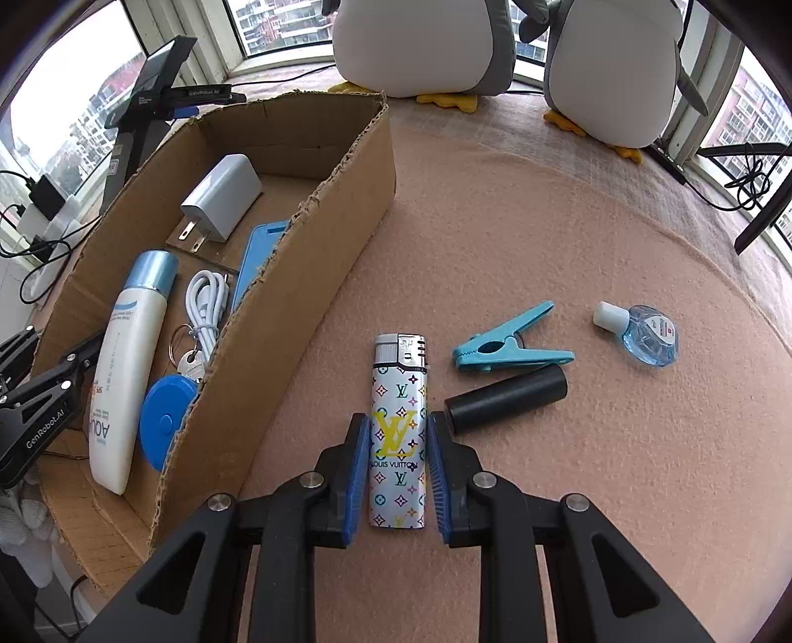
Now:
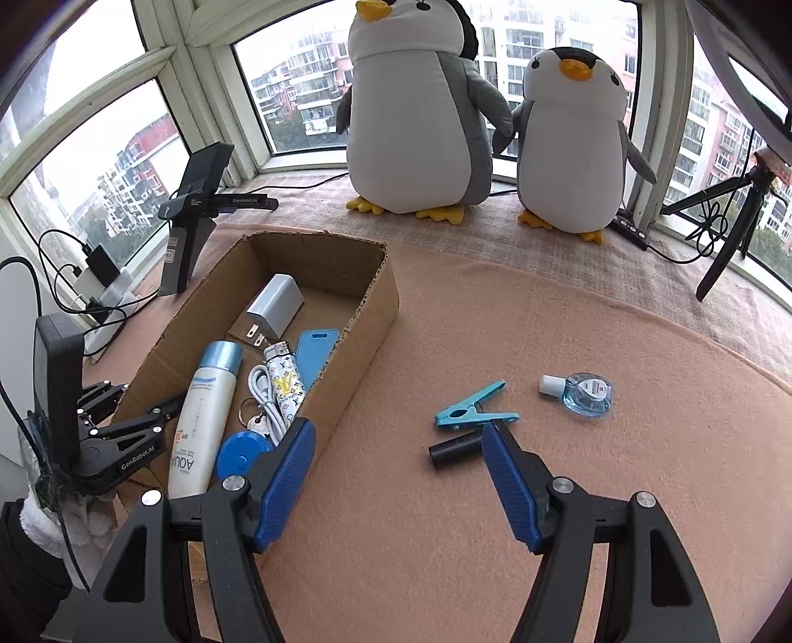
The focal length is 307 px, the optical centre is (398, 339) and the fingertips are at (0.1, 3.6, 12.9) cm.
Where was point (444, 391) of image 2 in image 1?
[464, 312]
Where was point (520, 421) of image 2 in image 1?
[572, 363]
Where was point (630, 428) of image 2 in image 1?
[688, 387]
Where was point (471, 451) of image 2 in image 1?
[512, 409]
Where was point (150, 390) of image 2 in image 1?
[70, 331]
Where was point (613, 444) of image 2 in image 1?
[673, 406]
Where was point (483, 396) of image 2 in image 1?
[525, 323]
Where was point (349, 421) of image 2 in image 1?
[318, 354]
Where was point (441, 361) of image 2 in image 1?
[458, 268]
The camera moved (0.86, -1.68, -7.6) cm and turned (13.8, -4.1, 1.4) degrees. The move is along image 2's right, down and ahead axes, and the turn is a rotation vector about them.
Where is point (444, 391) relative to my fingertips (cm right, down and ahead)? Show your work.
Match in image 1: (464, 312)
Lens distortion: small
Corrected for the turn = (464, 312) rotated by (-13.8, 4.1, -1.4) degrees = (488, 385)
Shift in x = 488 − 444 = 44 px
Pixels from centre = 488 − 398 = 90 px
Depth = (focal length × move right − pixels from centre × move ahead) / shift = (307 × 0.86 − 90 × (-7.6)) / 44 = (264.02 − (-684)) / 44 = 948.02 / 44 = 21.5 cm
Right of the camera ≈ 3.3 cm
Down from the camera ≈ 3.8 cm
From the fingertips = (right, down, depth) − fingertips = (3.3, 3.8, 21.5) − (0.1, 3.6, 12.9) = (3.2, 0.2, 8.6) cm
If I closed now, would that point be between the fingertips? no
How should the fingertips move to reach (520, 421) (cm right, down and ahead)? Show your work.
Match in image 1: (572, 363)
Lens distortion: large, but it has little effect on this depth
Corrected for the turn = (572, 363) rotated by (-13.8, 4.1, -1.4) degrees = (614, 438)
Shift in x = 614 − 520 = 94 px
Pixels from centre = 614 − 398 = 216 px
Depth = (focal length × move right − pixels from centre × move ahead) / shift = (307 × 0.86 − 216 × (-7.6)) / 94 = (264.02 − (-1641.6)) / 94 = 1905.62 / 94 = 20.3 cm
Right of the camera ≈ 8.7 cm
Down from the camera ≈ 5.9 cm
From the fingertips = (right, down, depth) − fingertips = (8.7, 5.9, 20.3) − (0.1, 3.6, 12.9) = (8.6, 2.3, 7.4) cm
If I closed now, would that point be between the fingertips? no
